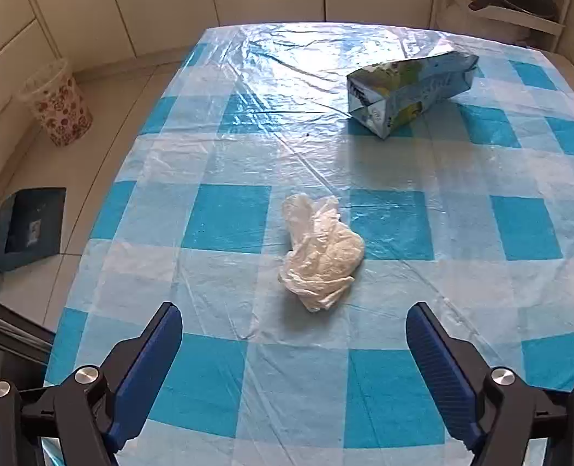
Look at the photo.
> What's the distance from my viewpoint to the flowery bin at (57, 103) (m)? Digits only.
0.839
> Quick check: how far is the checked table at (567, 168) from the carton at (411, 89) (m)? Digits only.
0.170
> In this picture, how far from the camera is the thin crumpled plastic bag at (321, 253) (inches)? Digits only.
7.6
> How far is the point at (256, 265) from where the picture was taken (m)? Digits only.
0.207
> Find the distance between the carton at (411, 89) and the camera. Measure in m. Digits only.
0.240
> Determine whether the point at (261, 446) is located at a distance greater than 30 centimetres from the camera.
no
